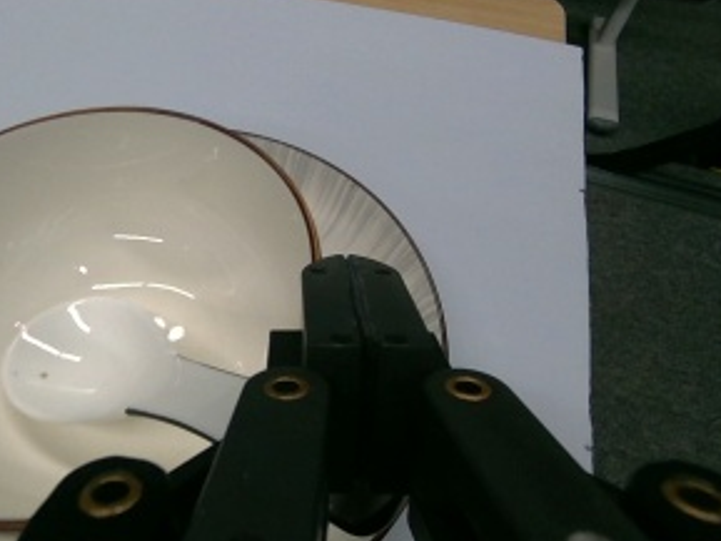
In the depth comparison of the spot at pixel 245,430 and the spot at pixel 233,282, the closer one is the spot at pixel 245,430.
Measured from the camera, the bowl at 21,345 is 15.6 cm away.
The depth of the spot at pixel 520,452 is 6.2 cm.
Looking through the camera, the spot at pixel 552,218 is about 25.4 cm away.
